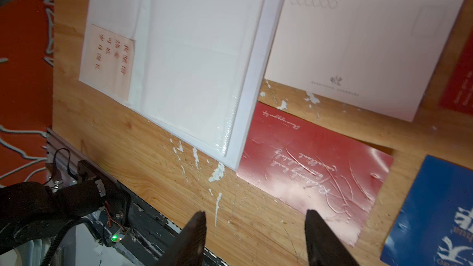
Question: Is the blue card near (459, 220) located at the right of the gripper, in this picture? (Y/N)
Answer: Y

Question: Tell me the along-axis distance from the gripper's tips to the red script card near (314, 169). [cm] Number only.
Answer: 9.0

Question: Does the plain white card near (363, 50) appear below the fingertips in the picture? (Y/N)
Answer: N

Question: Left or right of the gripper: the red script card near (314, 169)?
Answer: right

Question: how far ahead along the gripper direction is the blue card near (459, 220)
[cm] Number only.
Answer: 3.6

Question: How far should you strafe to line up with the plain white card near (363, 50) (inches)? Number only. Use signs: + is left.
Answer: -3.8

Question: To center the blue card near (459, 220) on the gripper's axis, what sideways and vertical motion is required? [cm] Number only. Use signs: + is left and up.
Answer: [-16.2, -4.7]

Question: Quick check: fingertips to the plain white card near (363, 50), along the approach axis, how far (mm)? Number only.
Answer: 116

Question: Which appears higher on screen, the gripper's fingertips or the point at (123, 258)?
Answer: the gripper's fingertips

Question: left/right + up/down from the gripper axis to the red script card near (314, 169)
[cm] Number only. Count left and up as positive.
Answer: [-6.1, -4.6]

